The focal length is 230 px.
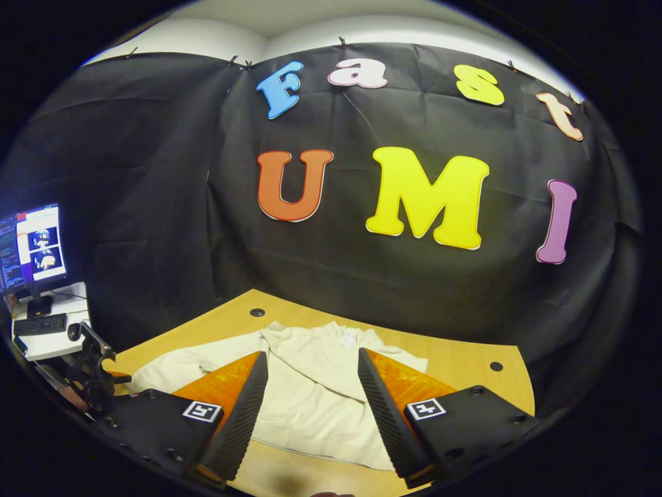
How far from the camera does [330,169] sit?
705mm

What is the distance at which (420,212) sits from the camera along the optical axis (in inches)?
24.26

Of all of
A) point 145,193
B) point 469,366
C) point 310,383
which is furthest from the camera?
point 145,193

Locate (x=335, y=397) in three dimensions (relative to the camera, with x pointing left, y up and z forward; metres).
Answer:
(-0.017, -0.360, 0.372)

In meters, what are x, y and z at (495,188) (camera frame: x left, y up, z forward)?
(-0.503, 0.207, 0.509)

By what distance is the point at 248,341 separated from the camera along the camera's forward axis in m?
0.535

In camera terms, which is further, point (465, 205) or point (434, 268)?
point (434, 268)

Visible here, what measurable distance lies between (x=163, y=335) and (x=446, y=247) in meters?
0.909

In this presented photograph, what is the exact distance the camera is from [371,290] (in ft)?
2.355

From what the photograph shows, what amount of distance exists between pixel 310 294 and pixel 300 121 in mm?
756

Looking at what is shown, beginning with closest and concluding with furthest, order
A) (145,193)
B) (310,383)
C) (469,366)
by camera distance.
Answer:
(310,383)
(469,366)
(145,193)

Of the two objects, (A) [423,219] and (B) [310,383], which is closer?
(B) [310,383]

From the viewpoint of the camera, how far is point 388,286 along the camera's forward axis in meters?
0.693

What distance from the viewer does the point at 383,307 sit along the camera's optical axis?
709 millimetres

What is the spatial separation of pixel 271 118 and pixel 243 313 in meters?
0.877

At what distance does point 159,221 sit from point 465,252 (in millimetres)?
1141

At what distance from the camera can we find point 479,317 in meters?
0.583

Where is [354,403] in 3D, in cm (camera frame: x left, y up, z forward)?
(-5.9, -36.9, 35.6)

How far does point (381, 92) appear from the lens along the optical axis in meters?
0.586

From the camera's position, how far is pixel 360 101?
0.620 metres

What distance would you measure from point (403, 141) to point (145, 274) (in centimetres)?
118.9

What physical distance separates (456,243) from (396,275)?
0.222 metres
